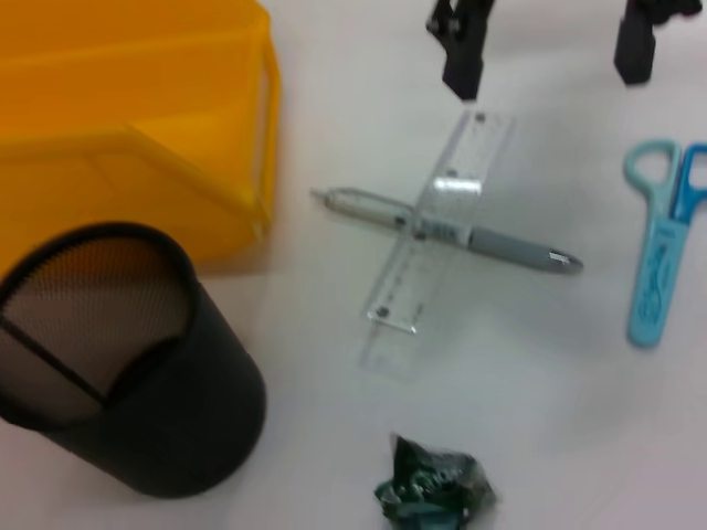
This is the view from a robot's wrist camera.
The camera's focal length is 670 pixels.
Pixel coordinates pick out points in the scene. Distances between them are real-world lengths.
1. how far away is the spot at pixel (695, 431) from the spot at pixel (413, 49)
11.1 inches
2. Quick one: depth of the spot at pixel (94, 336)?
11.9 inches
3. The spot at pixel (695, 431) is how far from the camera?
11.3 inches
